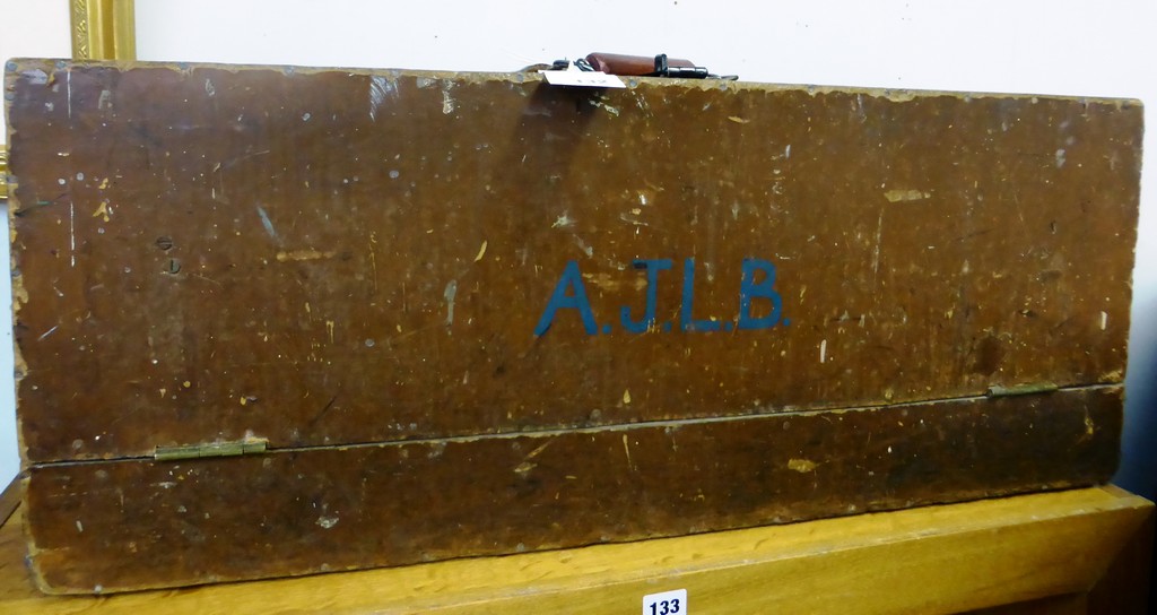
> What length does the paper tag at pixel 583,79 have?
about 58 millimetres
